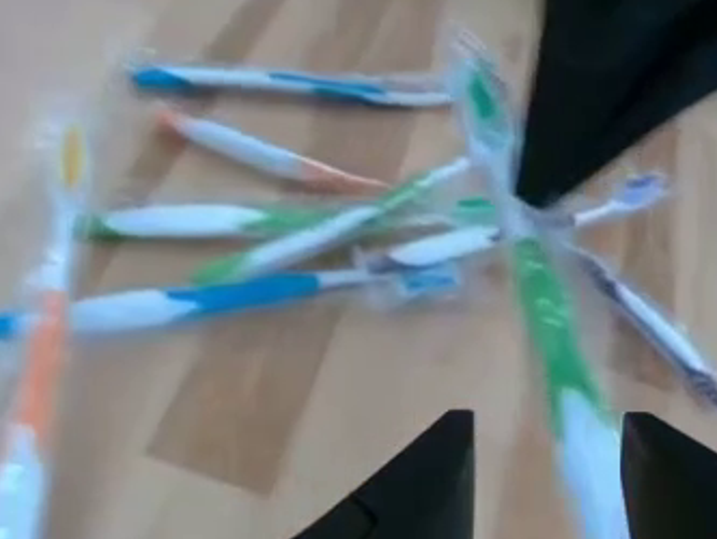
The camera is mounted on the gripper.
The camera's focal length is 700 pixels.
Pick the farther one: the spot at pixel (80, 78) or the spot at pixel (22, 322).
Of the spot at pixel (80, 78) and the spot at pixel (22, 322), the camera is farther from the spot at pixel (80, 78).
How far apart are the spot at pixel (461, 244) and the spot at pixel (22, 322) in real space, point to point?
The Euclidean distance from the spot at pixel (461, 244) to the spot at pixel (22, 322) measures 171 mm.
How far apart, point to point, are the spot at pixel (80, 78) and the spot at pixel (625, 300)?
From the spot at pixel (80, 78) to the spot at pixel (625, 300) it is 272 mm.
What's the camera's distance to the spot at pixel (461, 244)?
From the lens, the spot at pixel (461, 244) is about 314 mm away.
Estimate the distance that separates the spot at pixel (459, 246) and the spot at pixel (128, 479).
In the real scene, the spot at pixel (459, 246) and the spot at pixel (128, 479) are separated by 161 mm, point to point.
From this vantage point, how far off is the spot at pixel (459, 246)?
The spot at pixel (459, 246) is at a depth of 313 mm.
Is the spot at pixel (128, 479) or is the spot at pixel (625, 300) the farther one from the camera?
Of the two, the spot at pixel (128, 479) and the spot at pixel (625, 300), the farther is the spot at pixel (625, 300).
